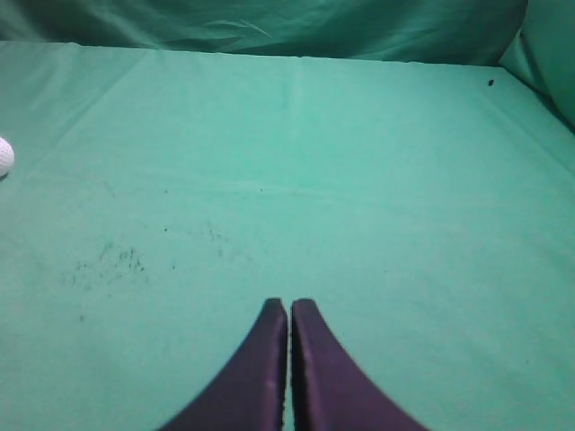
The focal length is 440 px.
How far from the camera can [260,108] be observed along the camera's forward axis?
0.54 metres

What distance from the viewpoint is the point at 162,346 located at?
273mm

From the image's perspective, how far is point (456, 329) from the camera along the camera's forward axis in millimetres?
284

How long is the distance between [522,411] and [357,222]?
175 millimetres

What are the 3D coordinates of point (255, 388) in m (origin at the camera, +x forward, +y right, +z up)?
(0.074, -0.006, -0.032)

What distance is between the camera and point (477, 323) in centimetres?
28.8

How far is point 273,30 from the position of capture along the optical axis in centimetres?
70.0

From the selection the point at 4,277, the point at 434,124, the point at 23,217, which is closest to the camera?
the point at 4,277

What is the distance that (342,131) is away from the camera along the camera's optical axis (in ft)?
1.63

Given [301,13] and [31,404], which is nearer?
[31,404]

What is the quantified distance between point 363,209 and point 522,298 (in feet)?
0.45

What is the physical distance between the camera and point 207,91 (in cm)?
58.0

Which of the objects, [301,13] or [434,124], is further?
[301,13]

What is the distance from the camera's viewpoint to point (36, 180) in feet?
1.36

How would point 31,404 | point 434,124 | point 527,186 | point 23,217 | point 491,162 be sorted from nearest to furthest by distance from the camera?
point 31,404, point 23,217, point 527,186, point 491,162, point 434,124

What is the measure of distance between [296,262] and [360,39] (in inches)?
18.70

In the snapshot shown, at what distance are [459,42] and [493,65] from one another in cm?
6.4

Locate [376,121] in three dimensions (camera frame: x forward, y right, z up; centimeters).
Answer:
(51.7, 10.2, 9.1)

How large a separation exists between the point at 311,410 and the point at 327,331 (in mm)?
28

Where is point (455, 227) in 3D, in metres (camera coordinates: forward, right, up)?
(0.365, 0.137, -0.023)

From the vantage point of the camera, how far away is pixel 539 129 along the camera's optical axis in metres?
0.50

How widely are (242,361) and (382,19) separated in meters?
0.67

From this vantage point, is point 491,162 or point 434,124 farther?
point 434,124
